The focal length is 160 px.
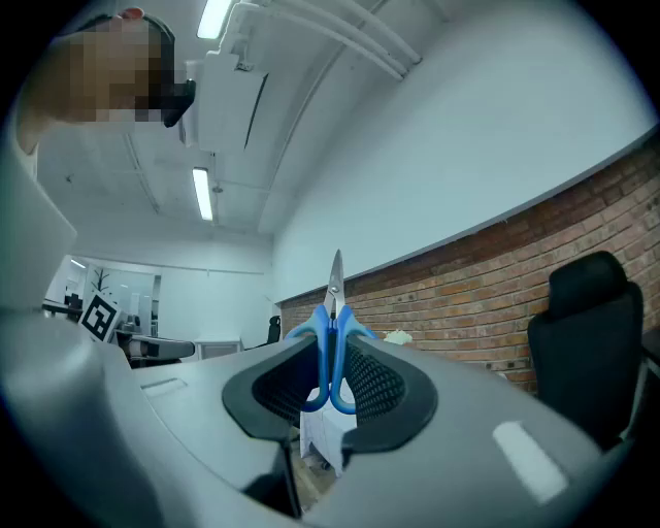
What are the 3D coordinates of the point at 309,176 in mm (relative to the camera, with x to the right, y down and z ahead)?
(-311, -1235, 2089)

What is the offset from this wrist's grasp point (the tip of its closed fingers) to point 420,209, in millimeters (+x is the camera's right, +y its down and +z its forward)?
(469, -322, 615)

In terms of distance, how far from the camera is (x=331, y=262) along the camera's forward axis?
1.398 meters

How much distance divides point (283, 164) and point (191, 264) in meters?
2.757

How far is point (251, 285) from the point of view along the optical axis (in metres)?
3.151

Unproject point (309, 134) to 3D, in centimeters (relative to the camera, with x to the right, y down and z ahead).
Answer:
(-25.9, -154.2, 156.9)

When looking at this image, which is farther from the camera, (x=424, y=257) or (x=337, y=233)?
(x=337, y=233)

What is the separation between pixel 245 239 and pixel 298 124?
9.048 ft

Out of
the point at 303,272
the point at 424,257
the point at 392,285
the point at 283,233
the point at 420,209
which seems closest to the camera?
the point at 420,209

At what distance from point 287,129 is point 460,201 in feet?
6.645

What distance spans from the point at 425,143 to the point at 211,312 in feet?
12.738

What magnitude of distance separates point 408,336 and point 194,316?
359.6 cm

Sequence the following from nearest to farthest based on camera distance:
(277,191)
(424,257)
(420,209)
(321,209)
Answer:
(420,209)
(424,257)
(321,209)
(277,191)

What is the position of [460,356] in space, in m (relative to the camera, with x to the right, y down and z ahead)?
(0.643, 0.473, 0.568)

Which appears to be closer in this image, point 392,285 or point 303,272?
point 392,285

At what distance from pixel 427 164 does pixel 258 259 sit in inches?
138.78

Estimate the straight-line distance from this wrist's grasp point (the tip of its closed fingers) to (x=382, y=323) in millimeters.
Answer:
1066

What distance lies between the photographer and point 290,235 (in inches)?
99.39

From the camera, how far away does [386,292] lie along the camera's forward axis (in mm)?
1036

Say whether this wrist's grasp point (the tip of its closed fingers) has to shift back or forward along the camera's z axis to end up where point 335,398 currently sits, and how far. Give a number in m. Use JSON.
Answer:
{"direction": "back", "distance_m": 0.021}

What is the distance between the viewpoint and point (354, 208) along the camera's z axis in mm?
1190

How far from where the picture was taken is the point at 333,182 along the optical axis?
150.0 cm

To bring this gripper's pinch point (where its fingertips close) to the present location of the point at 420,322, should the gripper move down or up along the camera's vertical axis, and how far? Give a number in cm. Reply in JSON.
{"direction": "down", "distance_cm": 30.0}

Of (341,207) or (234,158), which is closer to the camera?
(341,207)

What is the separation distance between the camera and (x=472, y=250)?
1.955ft

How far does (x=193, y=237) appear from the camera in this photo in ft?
9.019

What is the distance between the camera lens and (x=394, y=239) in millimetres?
853
